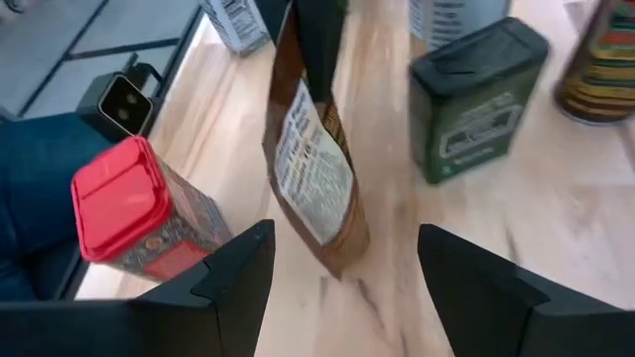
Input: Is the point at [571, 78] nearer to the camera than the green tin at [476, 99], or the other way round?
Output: green tin at [476, 99]
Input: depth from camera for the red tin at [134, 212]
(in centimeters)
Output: 15.1
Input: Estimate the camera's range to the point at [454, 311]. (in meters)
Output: 0.084
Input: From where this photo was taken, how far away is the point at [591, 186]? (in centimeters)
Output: 18.3
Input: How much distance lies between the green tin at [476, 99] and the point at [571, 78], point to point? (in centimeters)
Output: 9.6
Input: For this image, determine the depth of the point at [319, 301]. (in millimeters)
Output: 189
